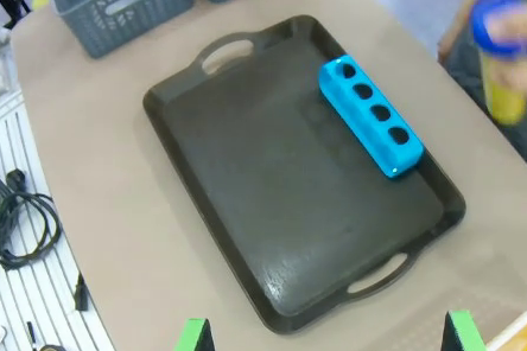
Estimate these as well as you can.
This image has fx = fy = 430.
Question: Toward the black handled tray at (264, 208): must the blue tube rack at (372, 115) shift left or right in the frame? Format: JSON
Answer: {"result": "left"}

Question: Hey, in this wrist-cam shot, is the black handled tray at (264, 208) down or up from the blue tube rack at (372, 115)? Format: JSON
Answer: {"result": "down"}

